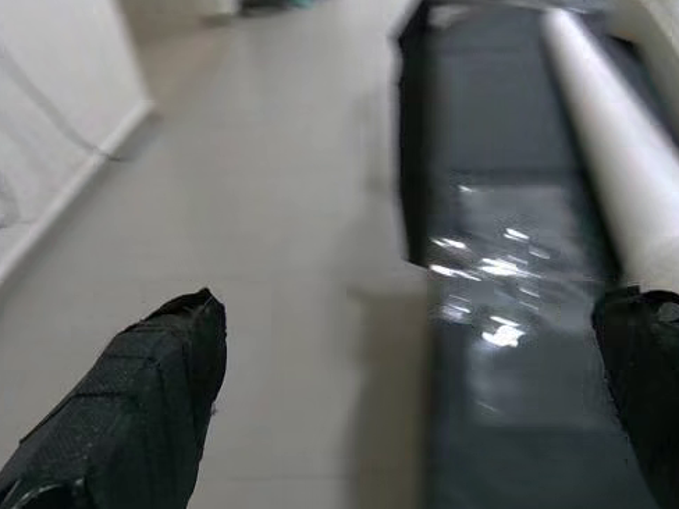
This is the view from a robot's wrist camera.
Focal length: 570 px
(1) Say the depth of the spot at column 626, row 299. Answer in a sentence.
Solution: The camera is separated from the spot at column 626, row 299 by 9 cm.
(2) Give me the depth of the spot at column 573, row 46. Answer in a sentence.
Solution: From the viewpoint of this photo, the spot at column 573, row 46 is 38 cm away.
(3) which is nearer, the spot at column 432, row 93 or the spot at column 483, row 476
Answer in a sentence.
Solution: The nearer to the camera, of the spot at column 432, row 93 and the spot at column 483, row 476, is the spot at column 483, row 476.
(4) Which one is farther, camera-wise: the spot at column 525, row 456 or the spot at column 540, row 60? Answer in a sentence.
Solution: Of the two, the spot at column 525, row 456 and the spot at column 540, row 60, the farther is the spot at column 540, row 60.
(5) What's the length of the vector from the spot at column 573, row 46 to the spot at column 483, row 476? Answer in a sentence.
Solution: A straight line from the spot at column 573, row 46 to the spot at column 483, row 476 would be 33 cm long.
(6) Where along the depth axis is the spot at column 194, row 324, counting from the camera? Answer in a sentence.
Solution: From the look of it, the spot at column 194, row 324 is 9 cm from the camera.
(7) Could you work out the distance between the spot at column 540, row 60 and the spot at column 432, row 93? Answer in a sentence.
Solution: A straight line from the spot at column 540, row 60 to the spot at column 432, row 93 would be 9 cm long.
